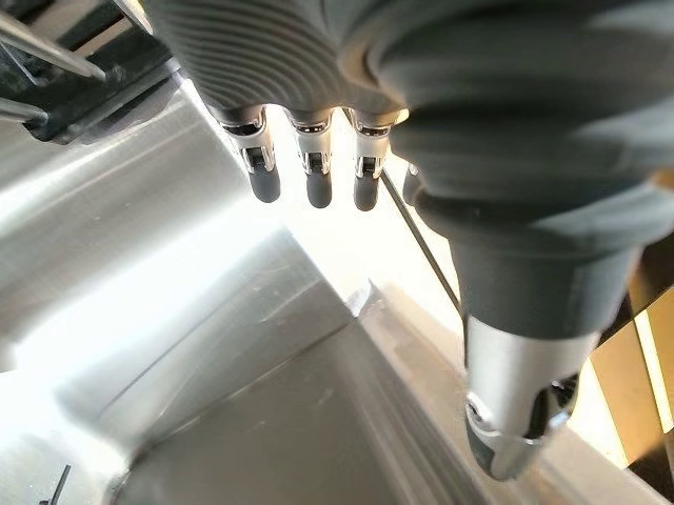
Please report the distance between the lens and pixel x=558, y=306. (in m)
0.057 m
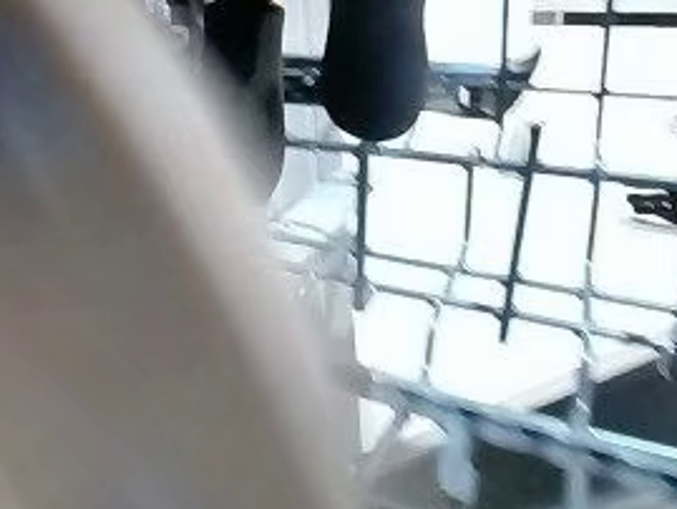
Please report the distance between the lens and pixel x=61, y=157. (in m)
0.082 m
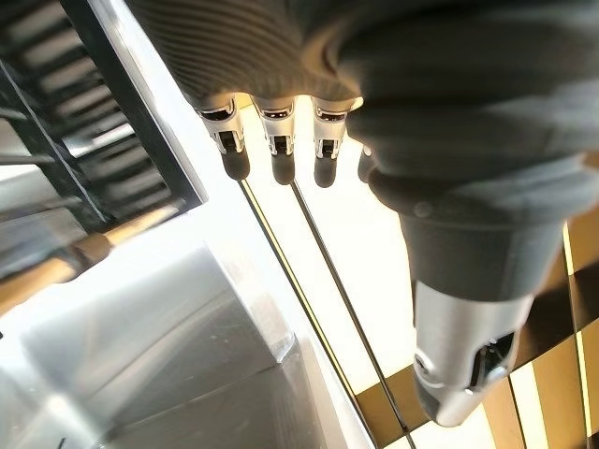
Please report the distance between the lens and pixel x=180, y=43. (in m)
0.073 m
